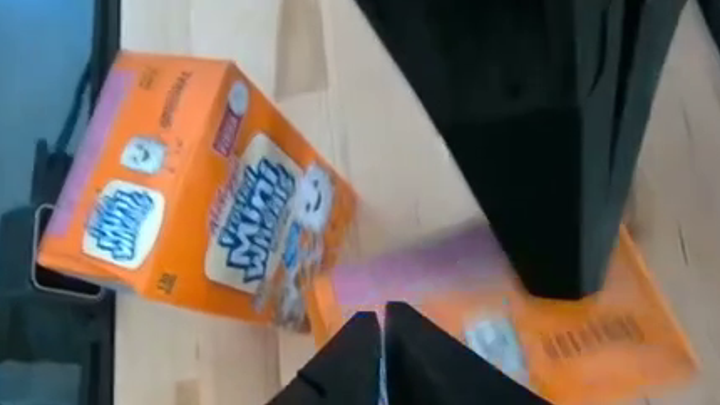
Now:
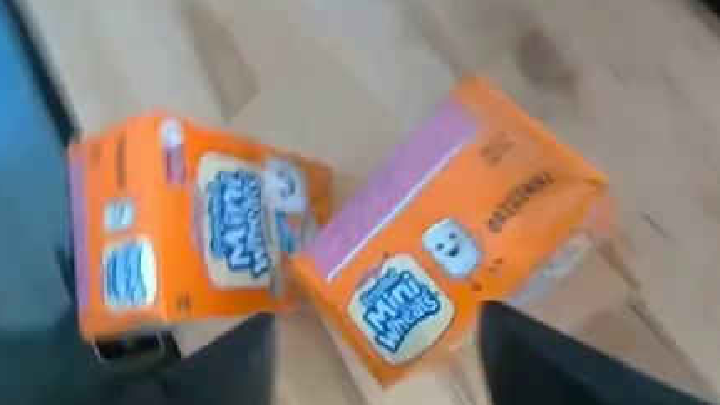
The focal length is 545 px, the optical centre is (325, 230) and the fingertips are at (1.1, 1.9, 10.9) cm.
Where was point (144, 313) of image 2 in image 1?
[120, 274]
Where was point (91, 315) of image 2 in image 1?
[59, 247]
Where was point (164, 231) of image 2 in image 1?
[185, 197]
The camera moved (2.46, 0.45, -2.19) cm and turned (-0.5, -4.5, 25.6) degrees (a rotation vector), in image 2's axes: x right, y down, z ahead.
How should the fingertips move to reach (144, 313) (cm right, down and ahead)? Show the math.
Match in image 1: (120, 274)
Lens distortion: small
With the camera's turn undone = (120, 274) rotated by (0.5, 4.5, -25.6) degrees = (203, 341)
Parallax in x = 203 - 144 = 59 px
Pixels from centre = 203 - 325 = -122 px
Depth = (focal length * move right - pixels from centre * move ahead) / parallax = (545 * 2.46 - (-122) * (-2.19)) / 59 = (1340.7 - 267.18) / 59 = 1073.52 / 59 = 18.2 cm
Right of the camera = (x - centre x) * depth / focal length = (144 - 325) * 18.2 / 545 = -6.0 cm
Down from the camera = (y - centre y) * depth / focal length = (313 - 230) * 18.2 / 545 = 2.8 cm
From the fingertips = (right, down, depth) - fingertips = (-6.0, 2.8, 18.2) - (1.1, 1.9, 10.9) = (-7.1, 0.9, 7.3) cm
Would the fingertips close on that exact spot? no
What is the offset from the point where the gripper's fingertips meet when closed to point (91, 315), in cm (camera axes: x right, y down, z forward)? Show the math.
Match in image 1: (59, 247)
Lens distortion: small
With the camera's turn undone = (59, 247) rotated by (0.5, 4.5, -25.6) degrees = (140, 342)
Parallax in x = 140 - 91 = 49 px
Pixels from centre = 140 - 325 = -185 px
Depth = (focal length * move right - pixels from centre * move ahead) / parallax = (545 * 2.46 - (-185) * (-2.19)) / 49 = (1340.7 - 405.15) / 49 = 935.55 / 49 = 19.1 cm
Right of the camera = (x - centre x) * depth / focal length = (91 - 325) * 19.1 / 545 = -8.2 cm
Down from the camera = (y - centre y) * depth / focal length = (315 - 230) * 19.1 / 545 = 3.0 cm
From the fingertips = (right, down, depth) - fingertips = (-8.2, 3.0, 19.1) - (1.1, 1.9, 10.9) = (-9.3, 1.1, 8.2) cm
Would the fingertips close on that exact spot? no
